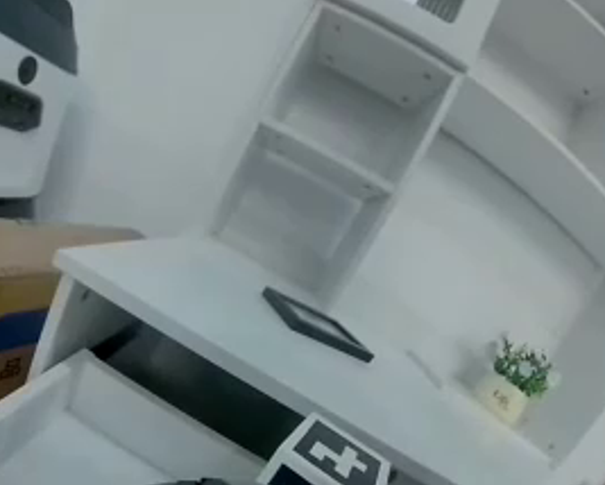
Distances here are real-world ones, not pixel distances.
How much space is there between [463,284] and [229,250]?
0.60 metres

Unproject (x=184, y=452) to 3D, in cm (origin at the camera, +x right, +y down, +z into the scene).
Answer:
(-11.9, 22.9, 31.2)

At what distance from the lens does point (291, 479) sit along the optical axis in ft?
0.50

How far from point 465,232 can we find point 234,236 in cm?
58.0

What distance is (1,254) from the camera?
31.3 centimetres

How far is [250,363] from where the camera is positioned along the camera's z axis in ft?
0.83

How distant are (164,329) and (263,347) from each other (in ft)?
0.33

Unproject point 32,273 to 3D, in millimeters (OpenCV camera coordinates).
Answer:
(-322, 27, 329)

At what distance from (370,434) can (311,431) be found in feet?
0.32

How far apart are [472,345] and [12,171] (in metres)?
1.18

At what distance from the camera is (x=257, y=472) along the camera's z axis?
1.032 ft

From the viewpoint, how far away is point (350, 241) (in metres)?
0.73

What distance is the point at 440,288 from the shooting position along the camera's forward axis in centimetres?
88.5

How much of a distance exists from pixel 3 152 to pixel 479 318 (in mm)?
1162

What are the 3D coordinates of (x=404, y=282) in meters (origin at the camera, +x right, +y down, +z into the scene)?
(0.258, 0.095, 0.880)

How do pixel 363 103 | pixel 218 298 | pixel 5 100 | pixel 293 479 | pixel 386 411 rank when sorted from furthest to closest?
pixel 363 103, pixel 5 100, pixel 218 298, pixel 386 411, pixel 293 479

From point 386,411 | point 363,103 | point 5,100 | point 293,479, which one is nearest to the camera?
point 293,479

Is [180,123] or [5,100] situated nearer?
[5,100]

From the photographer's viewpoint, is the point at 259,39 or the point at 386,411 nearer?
the point at 386,411

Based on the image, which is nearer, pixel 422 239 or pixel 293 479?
pixel 293 479

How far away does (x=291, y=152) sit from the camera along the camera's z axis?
732 mm

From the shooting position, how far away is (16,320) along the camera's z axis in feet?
1.06

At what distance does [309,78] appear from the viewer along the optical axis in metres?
0.84
